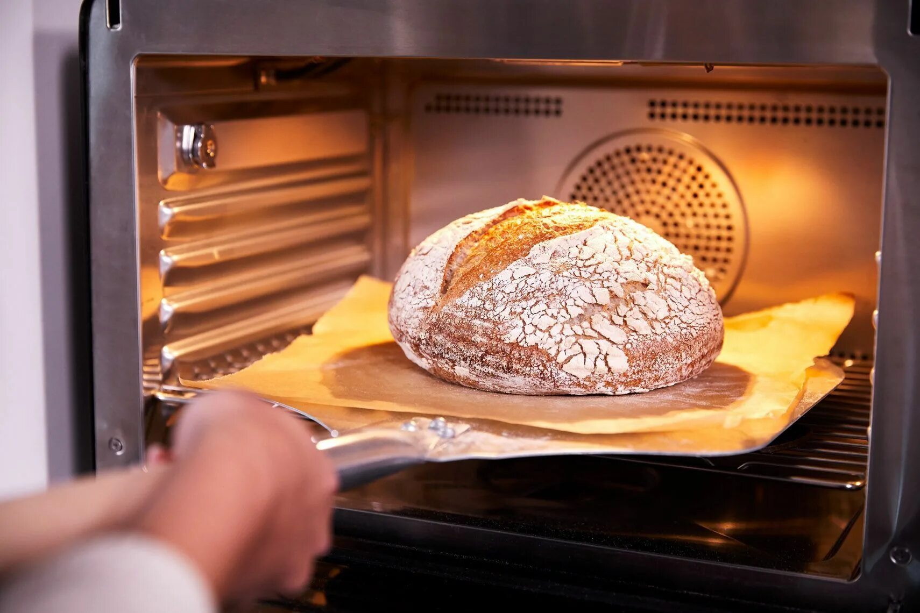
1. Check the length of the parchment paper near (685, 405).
Approximately 42.0 cm.
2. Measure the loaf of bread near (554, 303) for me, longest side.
Approximately 20.1 cm.
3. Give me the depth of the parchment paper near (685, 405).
Approximately 87.6 cm.
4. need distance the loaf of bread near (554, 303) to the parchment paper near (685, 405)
Approximately 10.0 cm.
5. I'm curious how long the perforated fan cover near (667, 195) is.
Approximately 13.2 cm.
